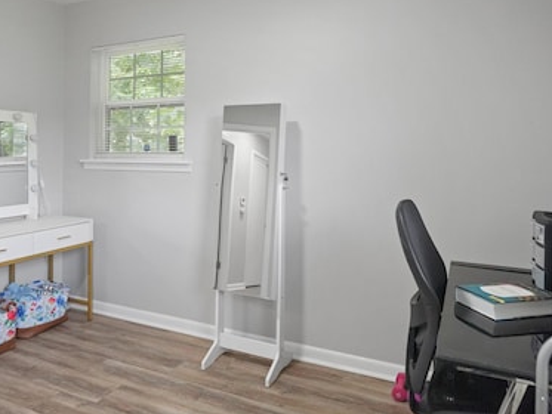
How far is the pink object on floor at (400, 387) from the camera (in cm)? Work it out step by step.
Opposite edges: (399, 372), (399, 402)
Real size ≈ 15.6 cm
Size in the image = 402 - 372 = 30 px
Focal length ≈ 430 px
Depth = focal length × real size / size in the image = 430 × 15.6 / 30 = 223.6 cm
